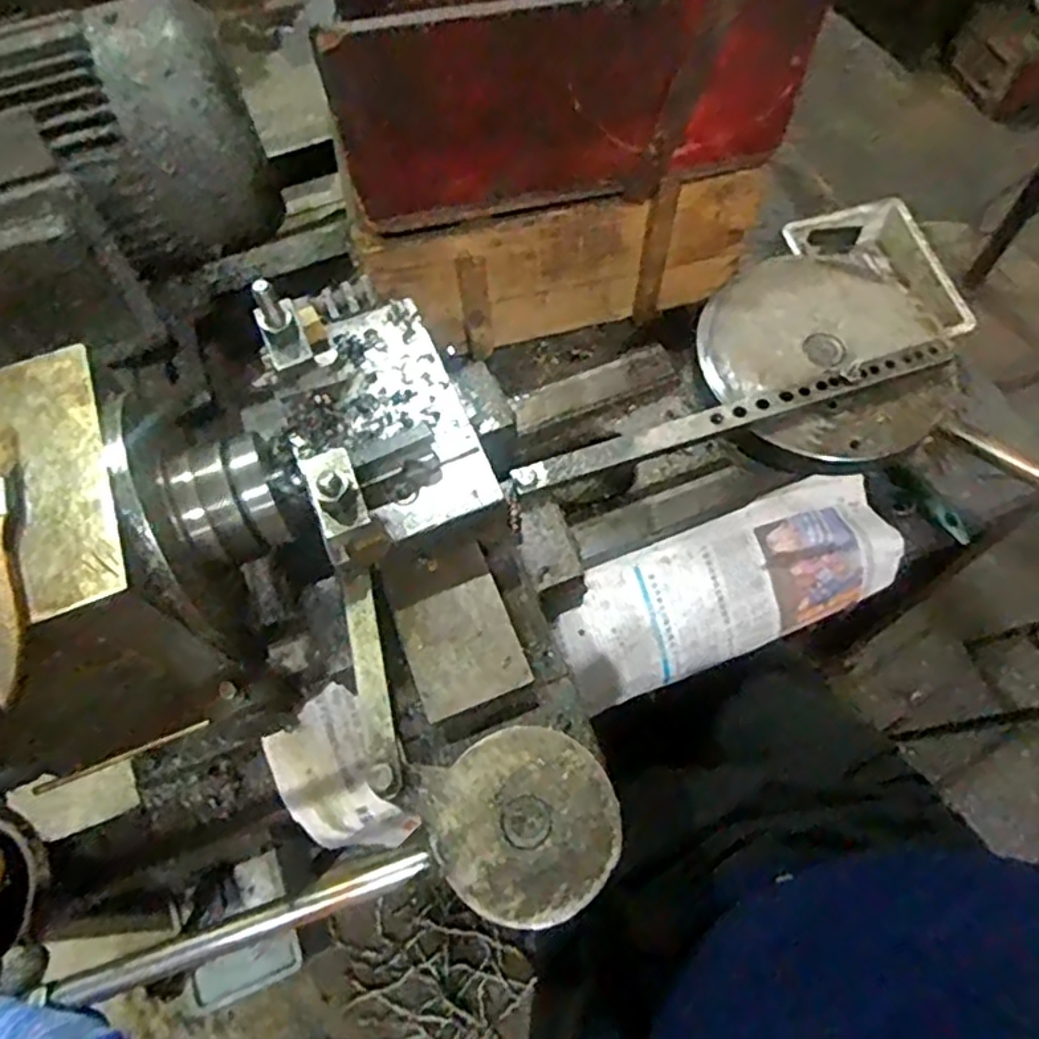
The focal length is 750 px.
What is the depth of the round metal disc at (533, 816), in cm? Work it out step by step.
Edges: (524, 725), (524, 931)
Actual span ≈ 11.3 cm
Span in pixels = 931 − 725 = 206 px
Depth = focal length × actual span ÷ span in pixels = 750 × 11.3 ÷ 206 = 41.1 cm
